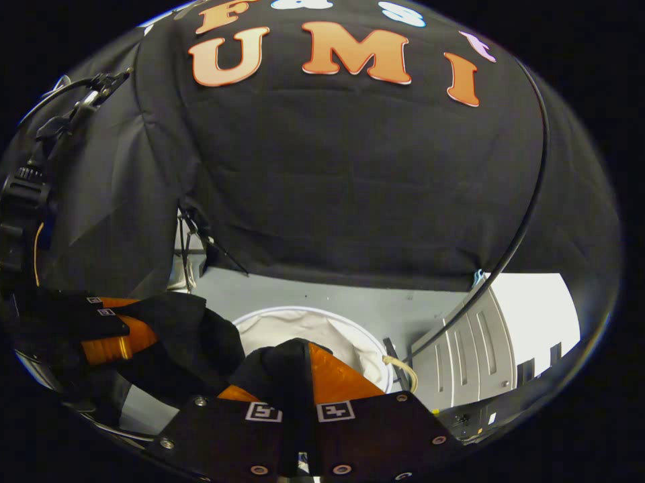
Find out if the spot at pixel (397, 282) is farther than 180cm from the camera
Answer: No.
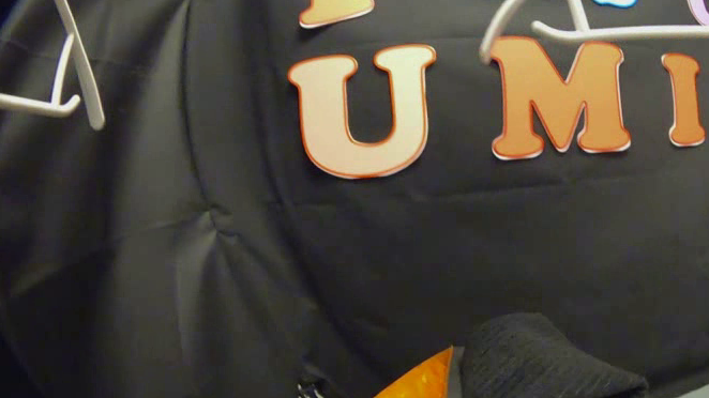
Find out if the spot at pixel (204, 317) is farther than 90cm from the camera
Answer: No.
